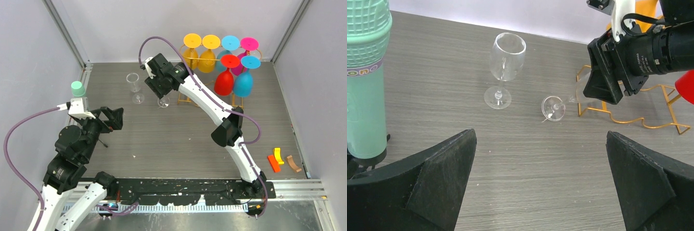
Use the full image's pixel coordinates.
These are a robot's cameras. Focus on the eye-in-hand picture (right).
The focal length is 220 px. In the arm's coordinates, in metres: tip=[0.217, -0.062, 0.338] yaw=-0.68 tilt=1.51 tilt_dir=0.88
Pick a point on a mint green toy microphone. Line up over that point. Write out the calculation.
Mint green toy microphone: at (356, 70)
Going straight down, the gripper lands at: (489, 221)
Offset right in the picture ≈ -0.117 m
Offset up in the picture ≈ 0.024 m
Picture right, in the arm's axes = (cos(yaw), sin(yaw)) = (cos(-0.68), sin(-0.68)) = (0.778, -0.629)
Picture up, in the arm's axes = (-sin(yaw), cos(yaw)) = (0.629, 0.778)
Move = offset right · picture right + offset up · picture up = -0.117 · (0.778, -0.629) + 0.024 · (0.629, 0.778) = (-0.076, 0.092) m
New position = tip + move = (0.217, -0.062) + (-0.076, 0.092) = (0.141, 0.030) m
Length of the move = √((-0.076)² + 0.092²) = 0.119 m
Already lined up (within 0.02 m)? 0.119 ≥ 0.02, so no
